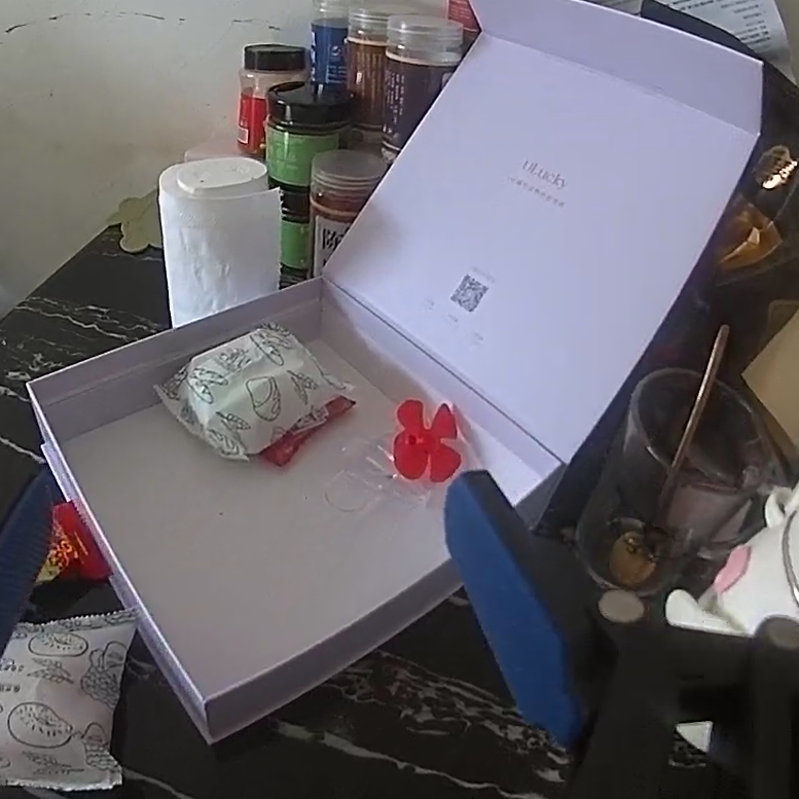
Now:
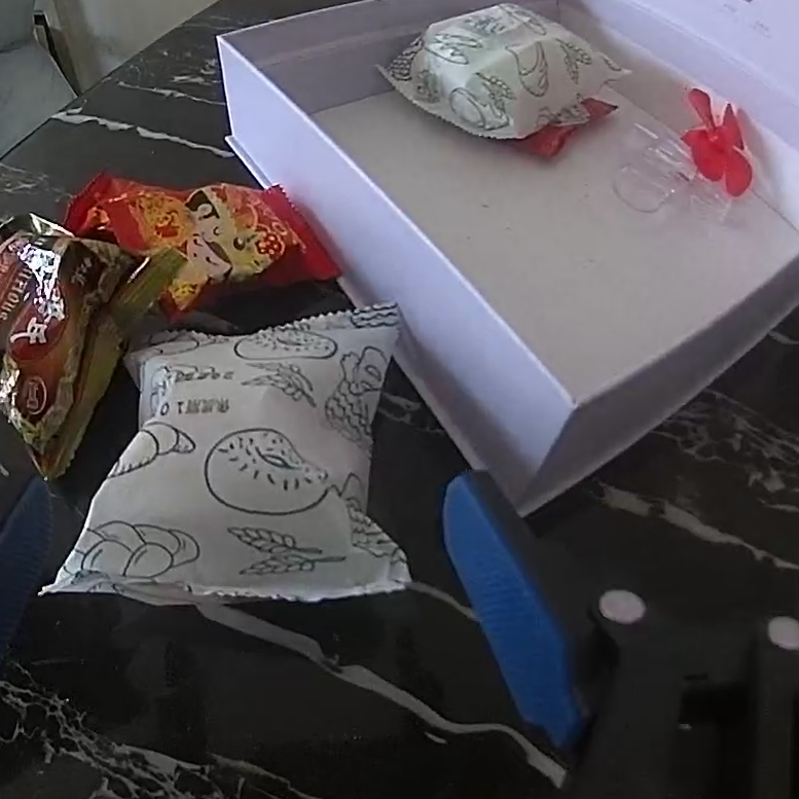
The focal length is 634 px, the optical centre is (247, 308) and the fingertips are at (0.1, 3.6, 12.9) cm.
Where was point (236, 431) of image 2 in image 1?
[23, 703]
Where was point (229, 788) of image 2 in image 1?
out of view
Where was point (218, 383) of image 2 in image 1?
[14, 673]
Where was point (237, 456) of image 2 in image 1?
[23, 716]
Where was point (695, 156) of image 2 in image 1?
[398, 461]
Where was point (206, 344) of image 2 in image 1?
[15, 637]
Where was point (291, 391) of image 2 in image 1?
[55, 678]
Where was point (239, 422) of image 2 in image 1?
[24, 698]
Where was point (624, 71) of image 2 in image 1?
[350, 386]
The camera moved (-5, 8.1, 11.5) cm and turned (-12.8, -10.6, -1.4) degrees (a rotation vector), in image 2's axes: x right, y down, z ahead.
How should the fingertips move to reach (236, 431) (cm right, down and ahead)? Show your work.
In image 1: (23, 703)
Lens distortion: too large to triangulate
Depth by eye ≈ 14.2 cm
Right of the camera = (x − centre x) × depth ÷ focal length = (236 − 247) × 14.2 ÷ 634 = -0.2 cm
Down from the camera = (y − centre y) × depth ÷ focal length = (431 − 308) × 14.2 ÷ 634 = 2.8 cm
From the fingertips = (right, down, depth) − fingertips = (-0.2, 2.8, 14.2) − (0.1, 3.6, 12.9) = (-0.3, -0.8, 1.3) cm
Would closing now pinch that exact spot? maybe
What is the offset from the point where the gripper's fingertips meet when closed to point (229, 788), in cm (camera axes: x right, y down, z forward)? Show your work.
In image 1: out of view, so can't triangulate
Depth by eye ≈ 12.6 cm
Right of the camera ≈ -0.4 cm
Down from the camera ≈ 12.1 cm
From the fingertips = (right, down, depth) − fingertips = (-0.4, 12.1, 12.6) − (0.1, 3.6, 12.9) = (-0.5, 8.5, -0.3) cm
Would closing now pinch that exact spot? no
